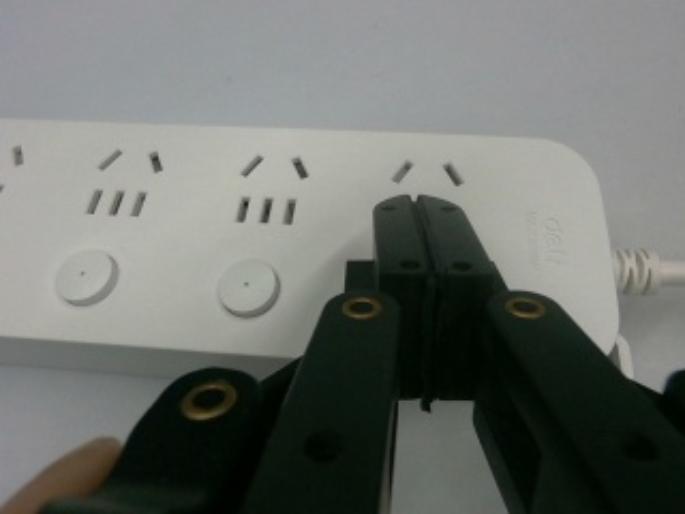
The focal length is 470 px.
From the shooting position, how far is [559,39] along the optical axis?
0.19 metres

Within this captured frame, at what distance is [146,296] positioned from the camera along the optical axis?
121 millimetres

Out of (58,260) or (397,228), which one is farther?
(58,260)

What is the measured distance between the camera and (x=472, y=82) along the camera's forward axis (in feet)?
0.60

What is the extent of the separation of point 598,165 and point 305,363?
0.14m

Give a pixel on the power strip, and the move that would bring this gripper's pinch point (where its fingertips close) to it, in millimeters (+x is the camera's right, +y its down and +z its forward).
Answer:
[193, 247], offset (-58, -5, 17)

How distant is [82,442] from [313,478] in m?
0.12

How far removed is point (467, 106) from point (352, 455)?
0.16 metres

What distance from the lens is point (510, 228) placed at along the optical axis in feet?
0.39

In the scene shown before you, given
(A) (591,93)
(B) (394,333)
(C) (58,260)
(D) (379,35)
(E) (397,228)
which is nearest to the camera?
(B) (394,333)

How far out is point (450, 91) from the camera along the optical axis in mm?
182

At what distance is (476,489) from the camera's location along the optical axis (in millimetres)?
117

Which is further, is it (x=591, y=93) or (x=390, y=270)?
(x=591, y=93)

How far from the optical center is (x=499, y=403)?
7.5 centimetres

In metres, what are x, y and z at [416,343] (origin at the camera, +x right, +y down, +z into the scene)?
(0.014, 0.016, 0.085)

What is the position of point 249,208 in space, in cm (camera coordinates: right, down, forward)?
(-2.5, -1.3, 13.1)

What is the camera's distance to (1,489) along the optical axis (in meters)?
0.13

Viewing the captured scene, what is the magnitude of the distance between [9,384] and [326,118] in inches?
5.36
